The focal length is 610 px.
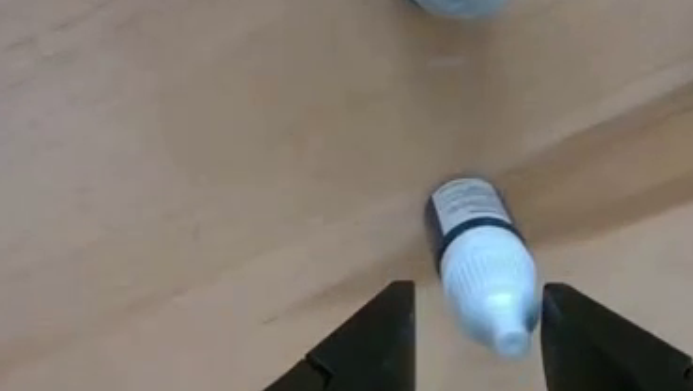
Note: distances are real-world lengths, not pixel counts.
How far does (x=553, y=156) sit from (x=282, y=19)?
68 mm

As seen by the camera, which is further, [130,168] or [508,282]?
[130,168]

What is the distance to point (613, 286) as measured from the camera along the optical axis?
0.154 m

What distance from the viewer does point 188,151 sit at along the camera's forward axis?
0.459ft

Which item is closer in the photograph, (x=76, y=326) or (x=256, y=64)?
(x=256, y=64)

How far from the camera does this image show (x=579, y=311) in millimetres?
88

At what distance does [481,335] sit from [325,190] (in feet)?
0.178

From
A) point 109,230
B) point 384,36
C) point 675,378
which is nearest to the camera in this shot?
point 675,378

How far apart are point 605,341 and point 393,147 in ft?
0.240

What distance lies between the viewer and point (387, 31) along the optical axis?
0.128m

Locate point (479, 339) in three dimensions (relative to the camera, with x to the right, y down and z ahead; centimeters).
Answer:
(2.4, 2.6, 10.6)

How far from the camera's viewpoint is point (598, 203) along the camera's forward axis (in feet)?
0.473

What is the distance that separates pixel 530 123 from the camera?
0.445ft

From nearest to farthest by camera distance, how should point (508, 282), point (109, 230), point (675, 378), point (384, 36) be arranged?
point (675, 378)
point (508, 282)
point (384, 36)
point (109, 230)

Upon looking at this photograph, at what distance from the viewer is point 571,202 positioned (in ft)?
0.472

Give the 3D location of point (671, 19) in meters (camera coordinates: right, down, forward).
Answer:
(0.071, -0.039, 0.125)

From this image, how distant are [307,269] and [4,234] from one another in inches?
2.68

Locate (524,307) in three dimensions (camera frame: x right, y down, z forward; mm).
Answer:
(31, 20, 104)

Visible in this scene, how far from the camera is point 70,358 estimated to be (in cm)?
16.4

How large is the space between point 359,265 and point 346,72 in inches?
1.90

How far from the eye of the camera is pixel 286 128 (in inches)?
5.41

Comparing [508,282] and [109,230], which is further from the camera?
[109,230]
